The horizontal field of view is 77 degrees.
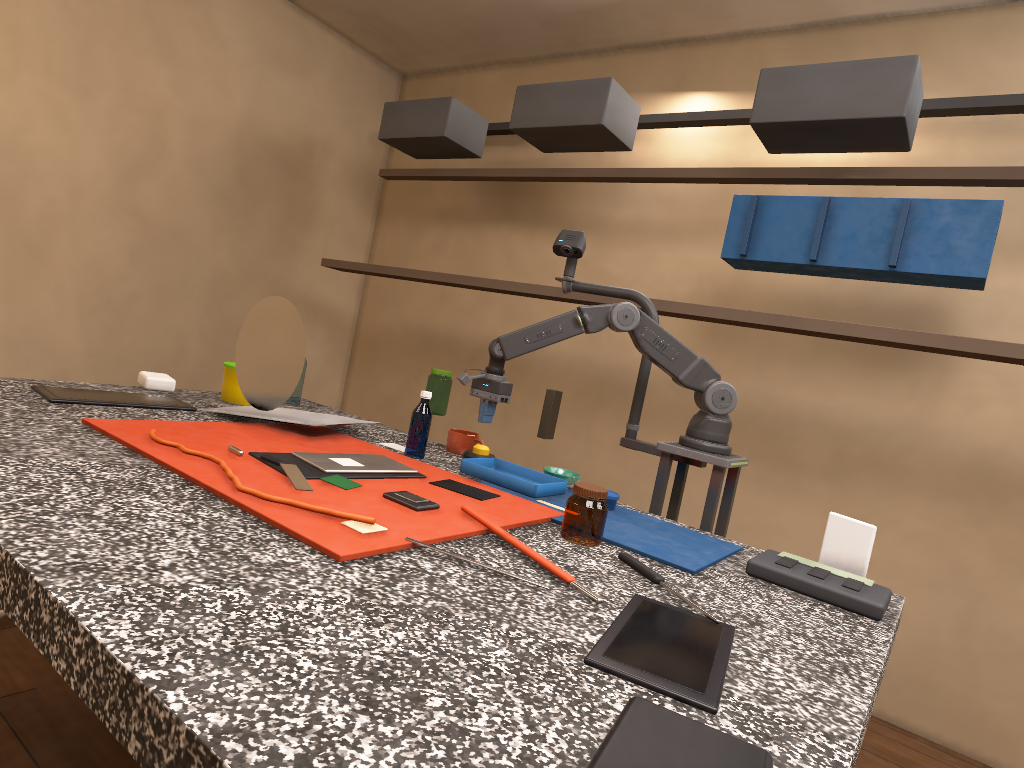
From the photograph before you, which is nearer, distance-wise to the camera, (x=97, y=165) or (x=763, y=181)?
(x=763, y=181)

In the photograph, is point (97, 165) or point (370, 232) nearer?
point (97, 165)

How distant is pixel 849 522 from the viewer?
4.005 ft

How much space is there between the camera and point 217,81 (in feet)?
10.443

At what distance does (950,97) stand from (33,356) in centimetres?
376.2

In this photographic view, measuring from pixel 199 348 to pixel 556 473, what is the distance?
8.290 feet

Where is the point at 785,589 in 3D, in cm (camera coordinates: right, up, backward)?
(47.6, -35.7, -111.4)

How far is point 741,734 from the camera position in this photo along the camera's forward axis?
604 millimetres

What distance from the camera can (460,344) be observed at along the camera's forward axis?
12.006 ft

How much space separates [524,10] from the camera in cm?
302.4

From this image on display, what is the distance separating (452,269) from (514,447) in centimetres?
112.0

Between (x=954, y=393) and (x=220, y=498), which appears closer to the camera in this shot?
(x=220, y=498)

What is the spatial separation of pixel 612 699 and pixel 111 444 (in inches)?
39.96

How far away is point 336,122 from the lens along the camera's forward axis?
3.771 meters

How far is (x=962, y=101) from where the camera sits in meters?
2.228

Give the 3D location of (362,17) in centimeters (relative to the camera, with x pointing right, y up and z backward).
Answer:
(-79.7, 195.5, -341.8)

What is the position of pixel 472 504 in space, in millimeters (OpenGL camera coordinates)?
(-75, -229, -1217)

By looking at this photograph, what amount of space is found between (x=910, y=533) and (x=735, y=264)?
1.191 meters

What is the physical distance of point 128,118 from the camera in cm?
290.1

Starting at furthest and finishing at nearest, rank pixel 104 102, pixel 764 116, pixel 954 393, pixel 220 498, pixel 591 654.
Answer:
1. pixel 104 102
2. pixel 954 393
3. pixel 764 116
4. pixel 220 498
5. pixel 591 654

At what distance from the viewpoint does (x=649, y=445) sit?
5.782ft

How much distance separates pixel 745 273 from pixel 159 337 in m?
2.810

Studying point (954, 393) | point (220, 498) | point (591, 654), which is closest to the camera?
point (591, 654)
